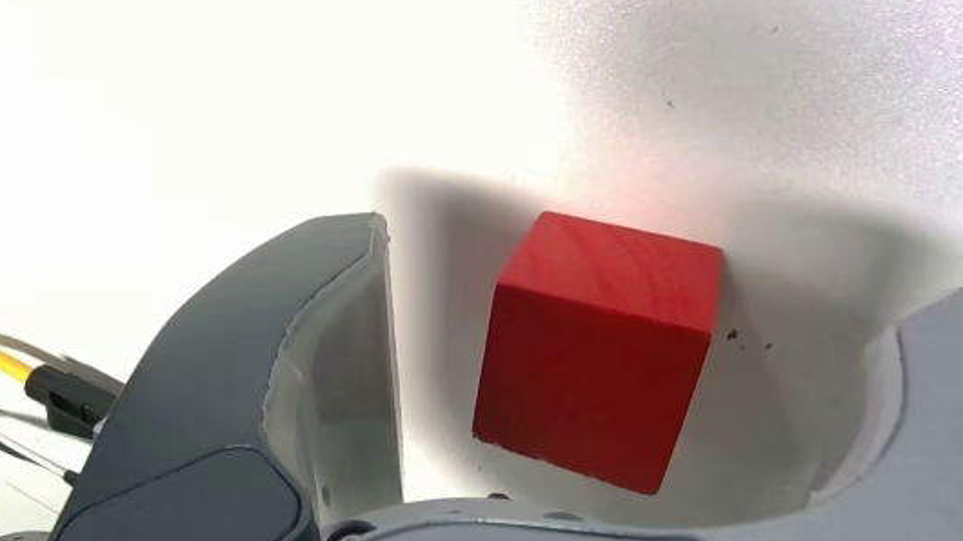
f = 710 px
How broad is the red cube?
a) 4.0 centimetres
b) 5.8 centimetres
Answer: a) 4.0 centimetres
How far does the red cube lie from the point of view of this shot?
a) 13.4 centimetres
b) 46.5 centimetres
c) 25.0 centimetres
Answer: a) 13.4 centimetres
